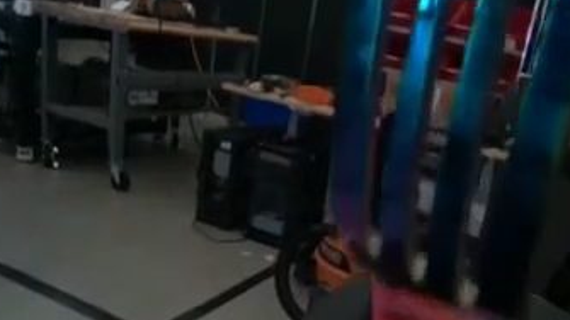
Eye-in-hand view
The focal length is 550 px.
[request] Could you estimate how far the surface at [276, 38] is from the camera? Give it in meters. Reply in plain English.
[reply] Measured from the camera, the surface at [276, 38] is 4.57 m away.
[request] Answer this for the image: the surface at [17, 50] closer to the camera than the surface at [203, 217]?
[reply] Nope.
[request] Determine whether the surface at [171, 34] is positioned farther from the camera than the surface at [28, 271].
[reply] Yep.
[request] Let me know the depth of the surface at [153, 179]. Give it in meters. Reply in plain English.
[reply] Along the camera's viewing axis, the surface at [153, 179] is 3.81 m out.
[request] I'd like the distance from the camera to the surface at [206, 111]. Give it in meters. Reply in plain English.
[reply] The surface at [206, 111] appears at a camera distance of 4.27 m.
